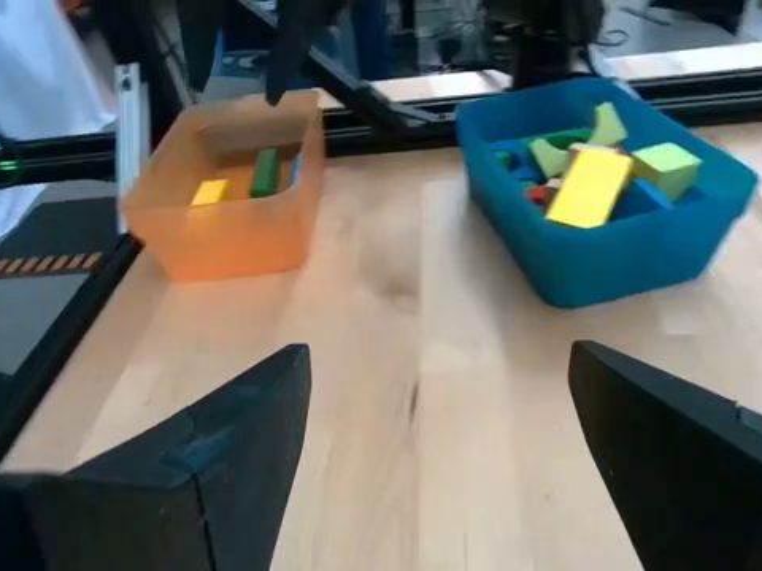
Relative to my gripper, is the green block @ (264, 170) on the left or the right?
Left.

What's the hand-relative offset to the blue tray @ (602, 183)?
Right: 11.0 cm / up: 0.8 cm / forward: 19.3 cm.

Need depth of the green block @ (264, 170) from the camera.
44.8 cm.

